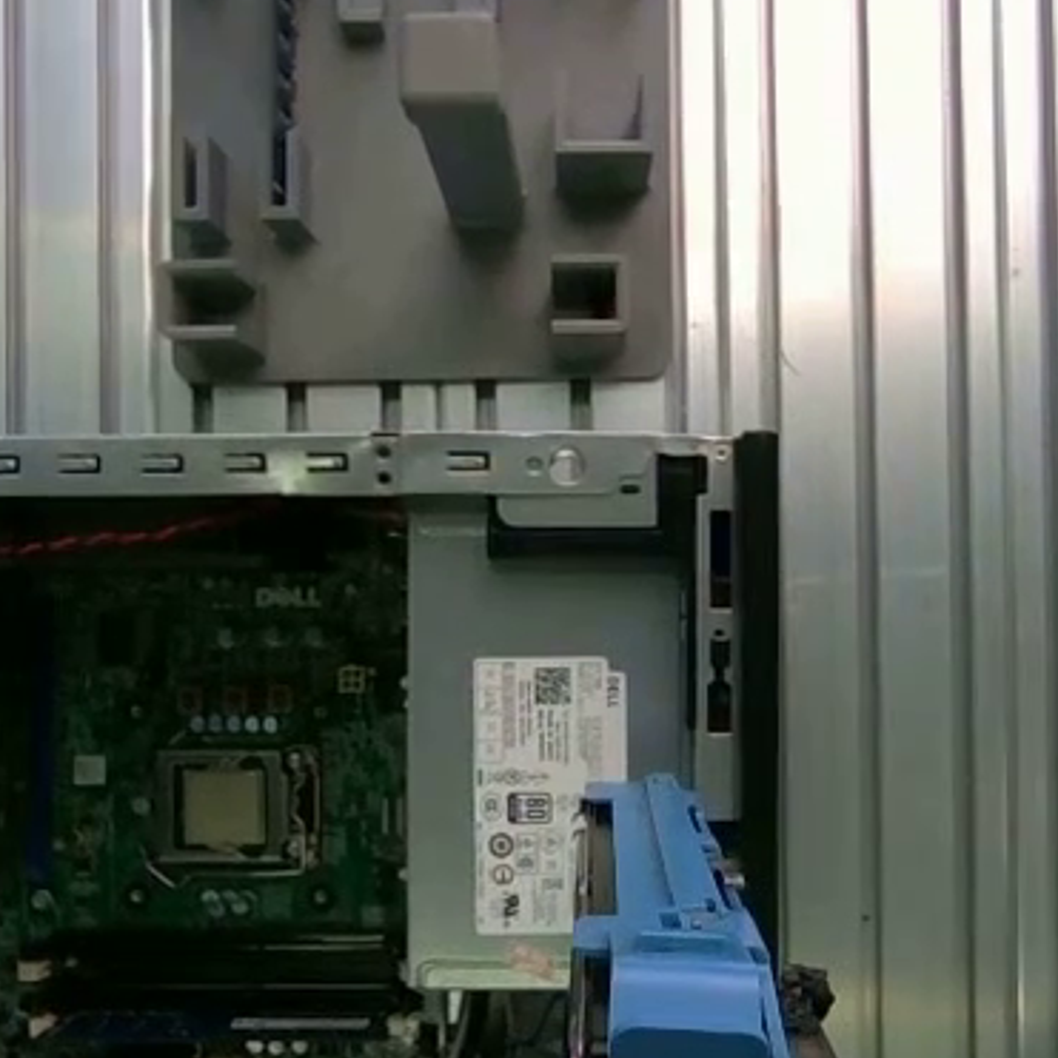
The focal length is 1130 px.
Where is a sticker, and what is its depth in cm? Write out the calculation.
Position in the image: (543, 785)
Edge pixels: (548, 657), (548, 936)
Apparent span = 936 - 657 = 279 px
Physical span ≈ 7.8 cm
Distance from the camera = focal length × physical span / apparent span = 1130 × 7.8 / 279 = 31.6 cm
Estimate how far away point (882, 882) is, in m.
0.47
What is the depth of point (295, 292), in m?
0.47
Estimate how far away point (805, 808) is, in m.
0.47
